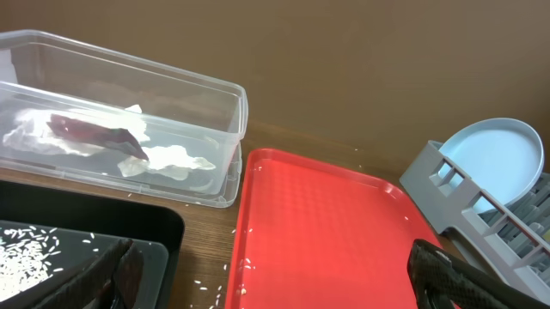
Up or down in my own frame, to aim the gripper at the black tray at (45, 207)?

down

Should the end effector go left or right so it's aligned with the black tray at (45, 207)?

left

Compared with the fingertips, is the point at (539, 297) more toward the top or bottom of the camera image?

bottom

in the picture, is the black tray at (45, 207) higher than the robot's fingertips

yes

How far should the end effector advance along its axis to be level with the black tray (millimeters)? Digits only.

136

